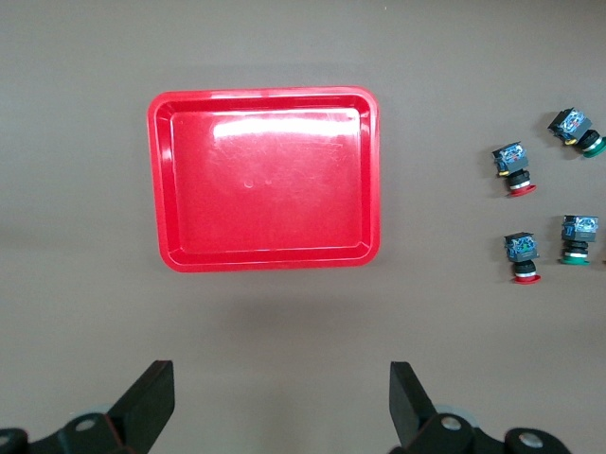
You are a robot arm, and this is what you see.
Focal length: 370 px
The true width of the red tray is 33 centimeters.
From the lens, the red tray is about 56 centimeters away.
